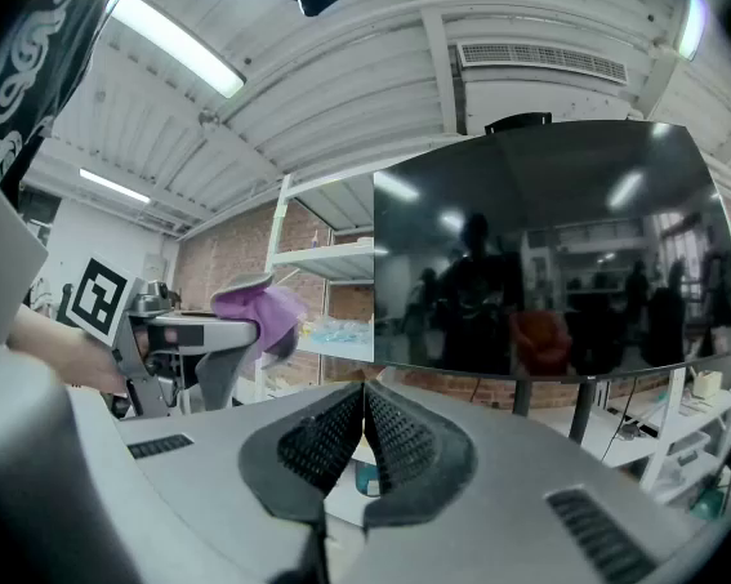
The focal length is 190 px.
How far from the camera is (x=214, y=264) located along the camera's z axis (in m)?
2.52

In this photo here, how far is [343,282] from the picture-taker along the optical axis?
5.022 feet

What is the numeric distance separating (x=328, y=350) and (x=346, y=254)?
433mm

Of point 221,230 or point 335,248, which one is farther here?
point 221,230

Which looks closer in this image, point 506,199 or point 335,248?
point 506,199

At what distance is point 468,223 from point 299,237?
175.3 cm

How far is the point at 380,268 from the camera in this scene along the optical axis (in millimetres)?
679

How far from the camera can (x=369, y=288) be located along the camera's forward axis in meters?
1.48

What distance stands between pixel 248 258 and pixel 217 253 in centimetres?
90.3

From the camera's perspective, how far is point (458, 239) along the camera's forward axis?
0.54 m

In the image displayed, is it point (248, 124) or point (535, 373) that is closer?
point (535, 373)

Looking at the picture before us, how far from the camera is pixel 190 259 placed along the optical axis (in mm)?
2969

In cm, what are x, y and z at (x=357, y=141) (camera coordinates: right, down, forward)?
(-8.3, -163.2, 178.0)

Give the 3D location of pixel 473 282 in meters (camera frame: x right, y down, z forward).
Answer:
(0.309, -0.025, 0.514)

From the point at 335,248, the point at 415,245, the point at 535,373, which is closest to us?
the point at 535,373

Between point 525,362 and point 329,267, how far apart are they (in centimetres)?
101.9

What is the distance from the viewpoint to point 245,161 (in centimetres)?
181.4

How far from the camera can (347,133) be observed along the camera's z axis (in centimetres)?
168.2

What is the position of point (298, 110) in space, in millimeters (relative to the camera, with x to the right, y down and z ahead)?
(-640, -1731, 1379)

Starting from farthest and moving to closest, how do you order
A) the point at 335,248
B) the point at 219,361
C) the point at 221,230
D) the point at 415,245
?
the point at 221,230 → the point at 335,248 → the point at 415,245 → the point at 219,361

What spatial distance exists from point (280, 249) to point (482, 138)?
203.1cm

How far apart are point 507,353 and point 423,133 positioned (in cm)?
215.0

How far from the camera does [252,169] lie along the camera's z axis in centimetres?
194.7
